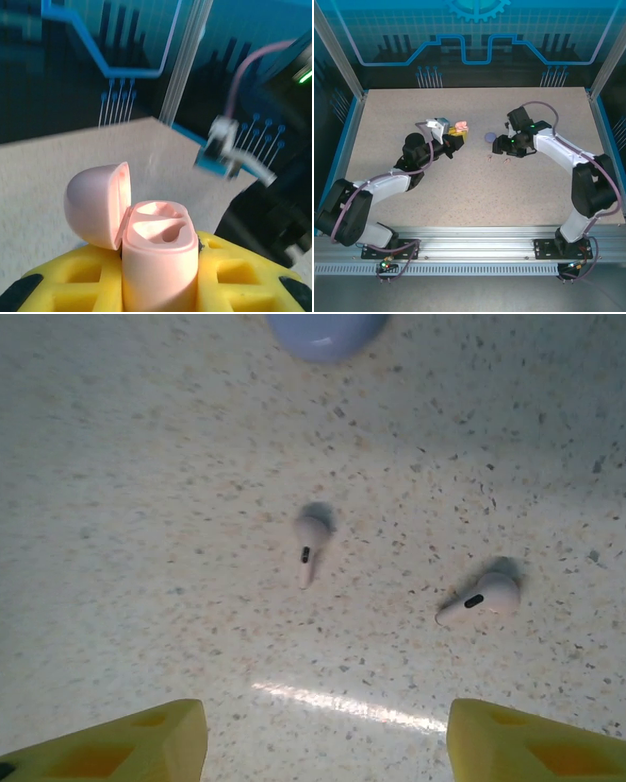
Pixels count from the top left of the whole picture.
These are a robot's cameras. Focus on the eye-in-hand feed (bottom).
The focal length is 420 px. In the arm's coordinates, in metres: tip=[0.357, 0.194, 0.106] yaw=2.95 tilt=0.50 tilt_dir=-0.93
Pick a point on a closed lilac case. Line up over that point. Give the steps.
Closed lilac case: pixel (327, 325)
Spot straight below the gripper: (405, 620)
Offset right in the image ≈ -0.025 m
Offset up in the image ≈ 0.113 m
Image right, in the arm's axes = (cos(yaw), sin(yaw)) = (cos(2.95), sin(2.95)) = (-0.982, 0.190)
Image up, in the arm's axes = (-sin(yaw), cos(yaw)) = (-0.190, -0.982)
Move = offset right · image right + offset up · image up = -0.025 · (-0.982, 0.190) + 0.113 · (-0.190, -0.982) = (0.003, -0.116) m
Goal = tip + move = (0.357, 0.194) + (0.003, -0.116) = (0.360, 0.078) m
Length of the move = √(0.003² + (-0.116)²) = 0.116 m
Lined up already (within 0.02 m)? 0.116 ≥ 0.02, so no
